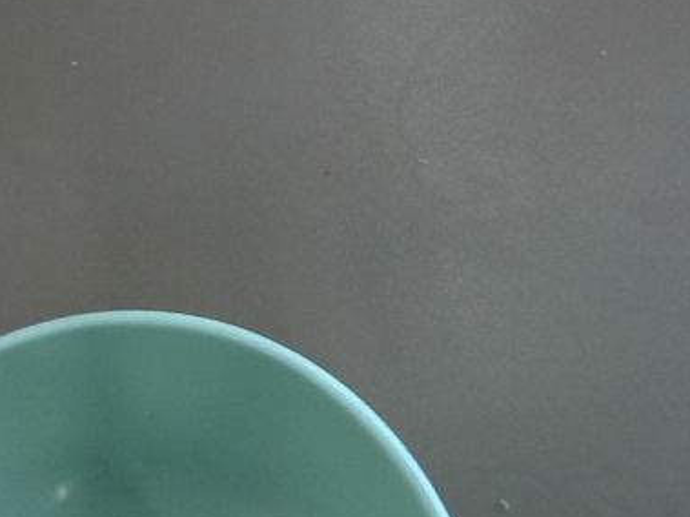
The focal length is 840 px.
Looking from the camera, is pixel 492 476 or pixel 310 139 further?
pixel 310 139

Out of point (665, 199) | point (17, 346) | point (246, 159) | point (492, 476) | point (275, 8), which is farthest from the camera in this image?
point (275, 8)

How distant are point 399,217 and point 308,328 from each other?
0.039m

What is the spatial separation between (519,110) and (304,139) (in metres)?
0.060

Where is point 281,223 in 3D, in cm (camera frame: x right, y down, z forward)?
(-1.7, -1.0, 23.0)

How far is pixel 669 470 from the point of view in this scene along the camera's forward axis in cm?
19.1

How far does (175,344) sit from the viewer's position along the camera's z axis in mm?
166

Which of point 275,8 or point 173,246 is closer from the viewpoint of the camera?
point 173,246

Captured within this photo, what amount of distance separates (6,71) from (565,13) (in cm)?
17.1

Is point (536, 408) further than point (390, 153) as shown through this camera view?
No

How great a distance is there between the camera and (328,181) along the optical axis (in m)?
0.233

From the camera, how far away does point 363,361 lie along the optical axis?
0.690 feet

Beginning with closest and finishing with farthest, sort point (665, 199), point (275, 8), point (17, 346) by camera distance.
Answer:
point (17, 346) → point (665, 199) → point (275, 8)

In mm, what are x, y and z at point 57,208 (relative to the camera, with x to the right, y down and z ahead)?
(-83, -14, 241)

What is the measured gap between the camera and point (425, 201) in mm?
227

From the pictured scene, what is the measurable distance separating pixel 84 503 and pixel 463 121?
140mm

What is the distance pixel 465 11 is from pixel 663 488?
14.3 cm

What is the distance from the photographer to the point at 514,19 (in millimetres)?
247

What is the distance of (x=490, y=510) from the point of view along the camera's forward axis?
0.629 ft

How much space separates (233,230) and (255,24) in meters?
0.070

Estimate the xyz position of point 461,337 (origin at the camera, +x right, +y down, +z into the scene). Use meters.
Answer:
(0.029, 0.020, 0.210)

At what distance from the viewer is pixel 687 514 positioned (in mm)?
186

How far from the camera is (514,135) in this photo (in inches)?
9.11
